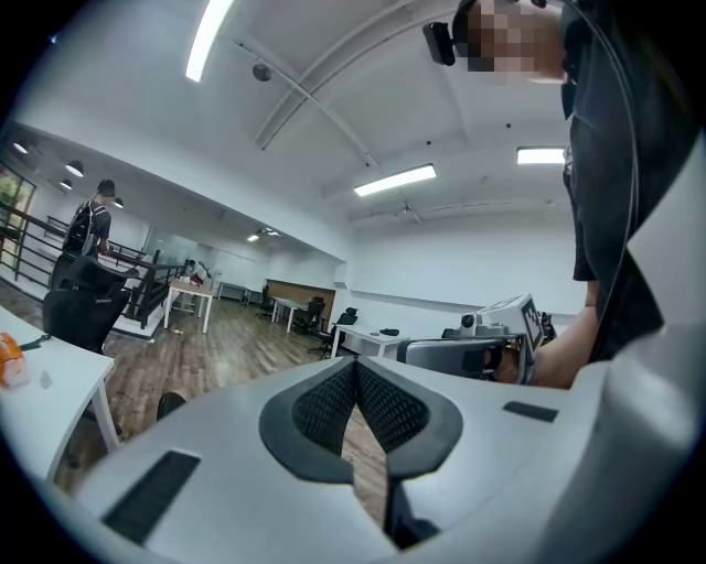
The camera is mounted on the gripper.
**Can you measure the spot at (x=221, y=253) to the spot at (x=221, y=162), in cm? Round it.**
My estimate is 448 cm.

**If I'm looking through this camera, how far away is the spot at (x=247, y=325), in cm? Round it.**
Roughly 379 cm from the viewpoint.

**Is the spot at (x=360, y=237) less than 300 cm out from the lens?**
No.

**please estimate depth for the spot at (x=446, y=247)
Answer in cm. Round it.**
Estimated at 285 cm.

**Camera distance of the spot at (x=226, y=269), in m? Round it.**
Roughly 5.40 m from the viewpoint.

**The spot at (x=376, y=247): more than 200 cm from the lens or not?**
Yes.

